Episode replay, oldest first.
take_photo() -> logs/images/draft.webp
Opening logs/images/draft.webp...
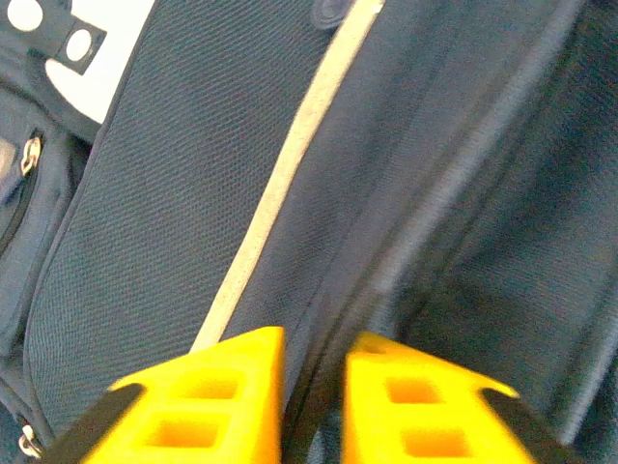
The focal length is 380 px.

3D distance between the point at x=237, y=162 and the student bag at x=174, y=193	29 mm
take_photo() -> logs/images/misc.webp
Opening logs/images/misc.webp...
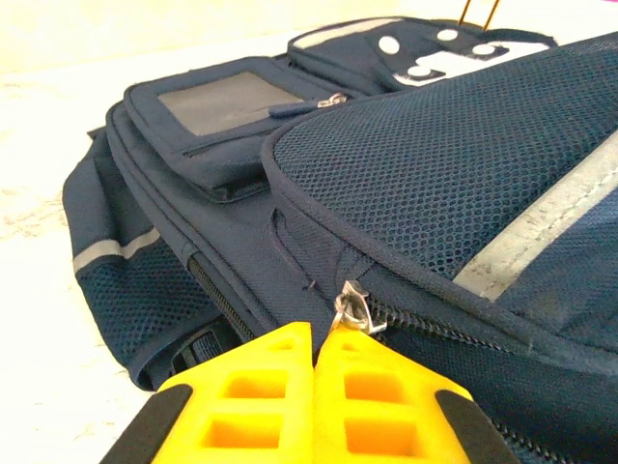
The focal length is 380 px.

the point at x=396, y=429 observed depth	59 mm
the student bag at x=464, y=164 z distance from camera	130 mm
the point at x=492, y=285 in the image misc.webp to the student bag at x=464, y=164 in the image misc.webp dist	47 mm
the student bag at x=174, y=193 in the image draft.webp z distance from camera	148 mm
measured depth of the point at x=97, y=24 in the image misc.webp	384 mm
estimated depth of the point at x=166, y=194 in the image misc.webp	209 mm
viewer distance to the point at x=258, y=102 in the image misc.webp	253 mm
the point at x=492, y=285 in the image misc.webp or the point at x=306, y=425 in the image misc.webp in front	the point at x=306, y=425 in the image misc.webp
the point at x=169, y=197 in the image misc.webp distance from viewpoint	207 mm
